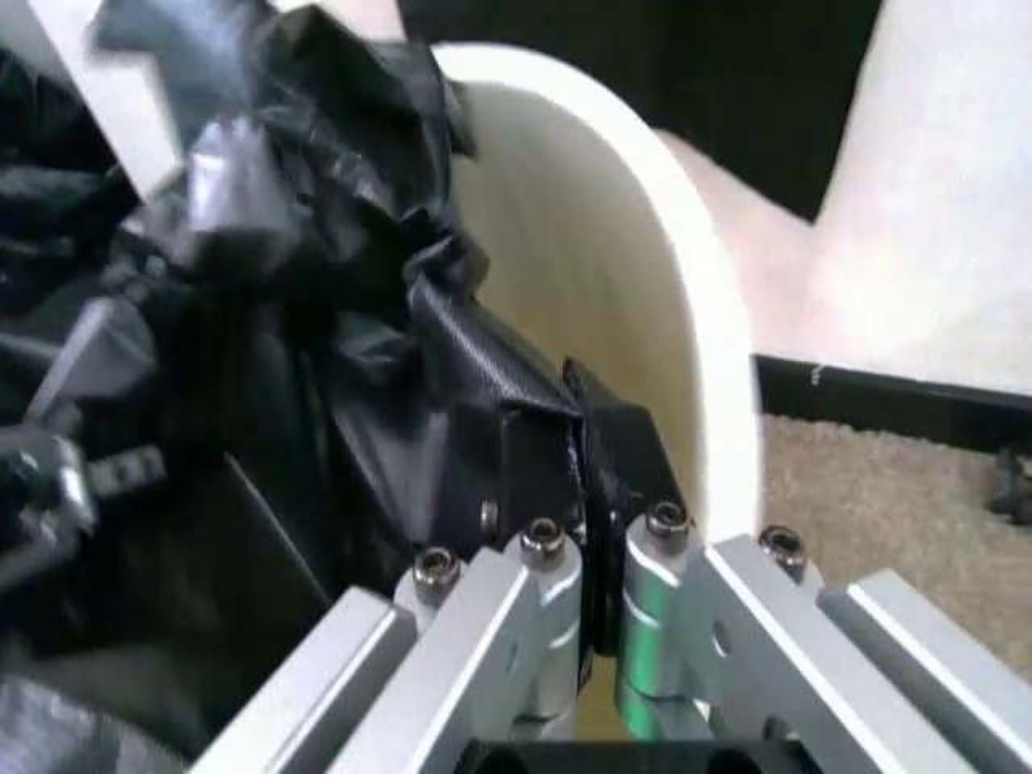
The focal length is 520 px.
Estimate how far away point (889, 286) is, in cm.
39.0
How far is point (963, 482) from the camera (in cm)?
44.2
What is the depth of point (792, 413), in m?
0.496
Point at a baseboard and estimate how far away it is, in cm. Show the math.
Pixel: (952, 415)
Opposite edges: (888, 431), (896, 377)
Span in the image = √((896 − 888)² + (431 − 377)²) = 55 px
True span ≈ 4.7 cm
Distance from the camera = focal length × true span / span in the image = 520 × 4.7 / 55 = 44.4 cm
